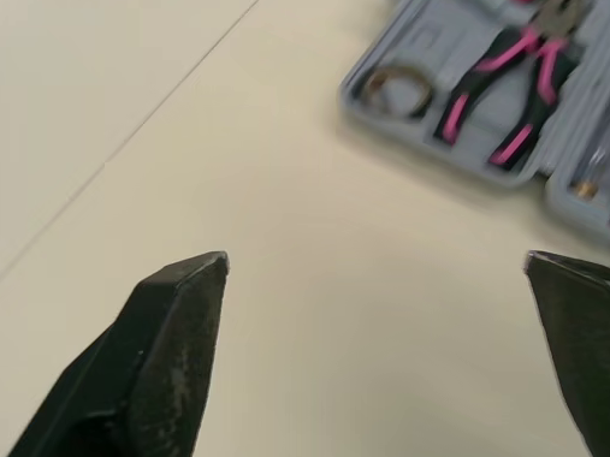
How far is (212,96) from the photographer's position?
0.31m

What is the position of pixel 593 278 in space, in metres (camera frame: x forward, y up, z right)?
(0.075, -0.008, 0.048)

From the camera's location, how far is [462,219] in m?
0.25

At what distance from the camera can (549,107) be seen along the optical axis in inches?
10.00

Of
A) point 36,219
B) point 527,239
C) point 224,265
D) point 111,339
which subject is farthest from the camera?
point 36,219

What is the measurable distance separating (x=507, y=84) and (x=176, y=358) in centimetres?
26.4

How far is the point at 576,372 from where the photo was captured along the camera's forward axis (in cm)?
7.8

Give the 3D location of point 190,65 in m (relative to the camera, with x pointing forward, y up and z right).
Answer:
(0.322, 0.110, -0.077)

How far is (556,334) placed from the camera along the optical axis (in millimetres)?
87

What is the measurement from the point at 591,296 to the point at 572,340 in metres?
0.01

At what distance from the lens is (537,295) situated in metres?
0.10

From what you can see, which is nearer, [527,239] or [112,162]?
[527,239]

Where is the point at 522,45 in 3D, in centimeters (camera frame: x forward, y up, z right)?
(27.0, 11.0, 13.0)

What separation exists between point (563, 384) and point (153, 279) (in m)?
0.07

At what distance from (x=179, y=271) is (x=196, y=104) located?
0.24 meters

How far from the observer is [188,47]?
32.9cm

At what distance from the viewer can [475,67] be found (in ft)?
0.88

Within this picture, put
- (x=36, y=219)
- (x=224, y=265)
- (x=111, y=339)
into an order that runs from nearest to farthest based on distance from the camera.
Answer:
(x=111, y=339)
(x=224, y=265)
(x=36, y=219)

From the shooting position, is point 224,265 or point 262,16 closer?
point 224,265

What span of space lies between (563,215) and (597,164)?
4.0 centimetres

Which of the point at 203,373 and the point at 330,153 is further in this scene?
the point at 330,153

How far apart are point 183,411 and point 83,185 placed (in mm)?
257

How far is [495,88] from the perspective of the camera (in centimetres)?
27.0
